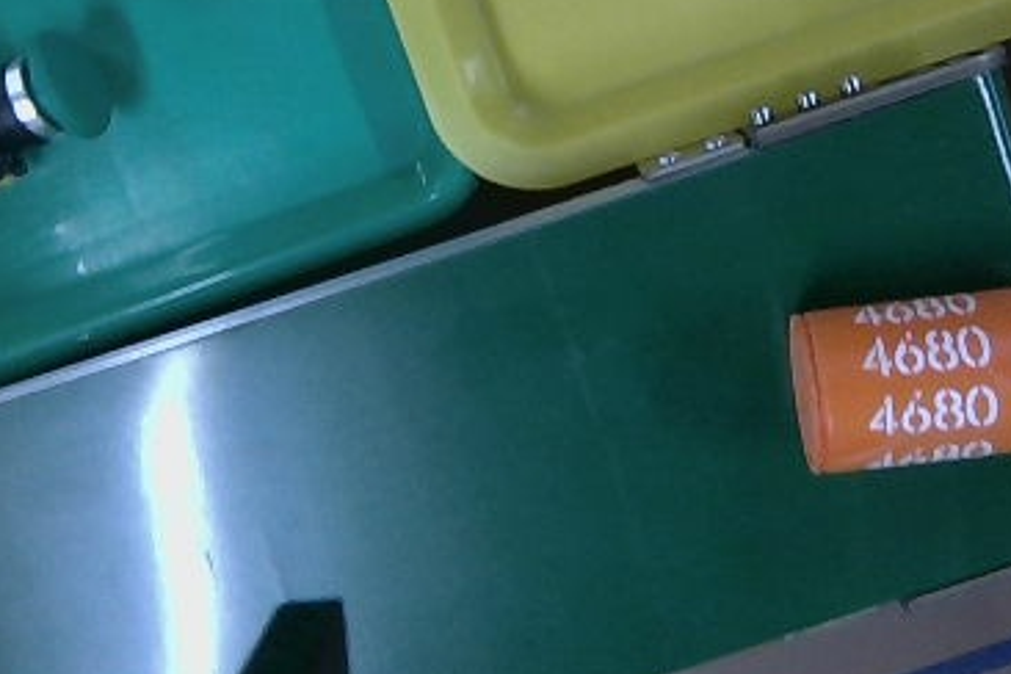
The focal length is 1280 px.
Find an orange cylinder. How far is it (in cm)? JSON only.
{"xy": [915, 379], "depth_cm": 35.9}
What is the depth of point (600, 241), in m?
0.383
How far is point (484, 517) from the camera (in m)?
0.391
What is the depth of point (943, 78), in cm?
38.2
